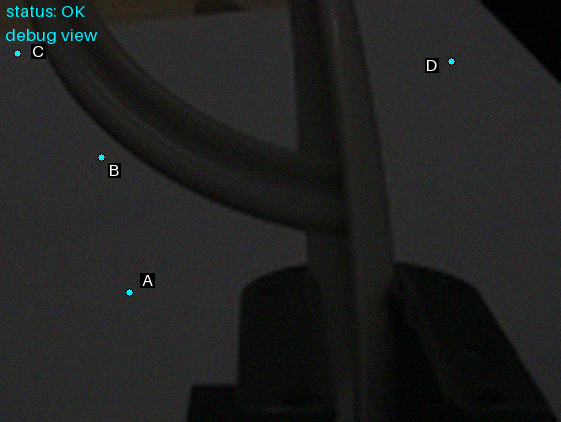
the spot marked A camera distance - 39.0 cm.
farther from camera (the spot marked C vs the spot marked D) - The spot marked D.
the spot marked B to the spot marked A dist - 8.3 cm.
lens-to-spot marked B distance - 43.9 cm.
